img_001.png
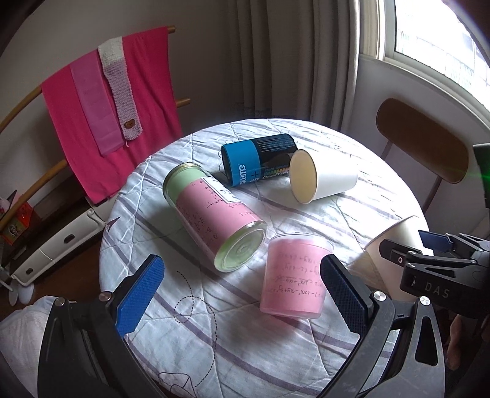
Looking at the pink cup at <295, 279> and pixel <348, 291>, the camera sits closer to pixel <348, 291>.
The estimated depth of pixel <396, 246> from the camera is 12.3 cm.
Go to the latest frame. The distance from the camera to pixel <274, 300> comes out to 13.2 cm.
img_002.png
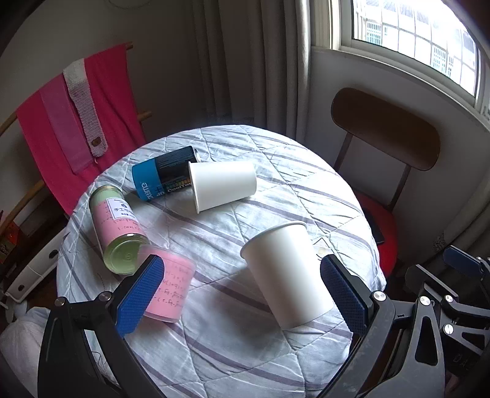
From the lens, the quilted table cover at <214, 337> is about 15.3 cm away.
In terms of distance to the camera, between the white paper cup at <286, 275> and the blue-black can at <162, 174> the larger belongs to the blue-black can.
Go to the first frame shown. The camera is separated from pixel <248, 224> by 16.6 cm.
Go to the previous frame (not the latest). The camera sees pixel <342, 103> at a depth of 64.9 cm.
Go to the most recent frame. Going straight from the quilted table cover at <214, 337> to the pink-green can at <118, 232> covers 15.2 cm.
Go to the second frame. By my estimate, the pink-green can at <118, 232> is 17.8 cm from the camera.
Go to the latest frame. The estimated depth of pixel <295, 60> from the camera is 56.3 cm.
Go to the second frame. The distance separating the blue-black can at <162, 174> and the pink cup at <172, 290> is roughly 17.8 cm.
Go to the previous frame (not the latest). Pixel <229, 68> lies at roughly 116.8 cm from the camera.
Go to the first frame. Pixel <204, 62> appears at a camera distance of 104.3 cm.
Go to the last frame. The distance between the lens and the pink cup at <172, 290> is 15.2 cm.
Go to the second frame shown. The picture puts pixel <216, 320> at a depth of 16.6 cm.
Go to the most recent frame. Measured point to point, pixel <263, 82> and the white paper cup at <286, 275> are 86.8 cm apart.
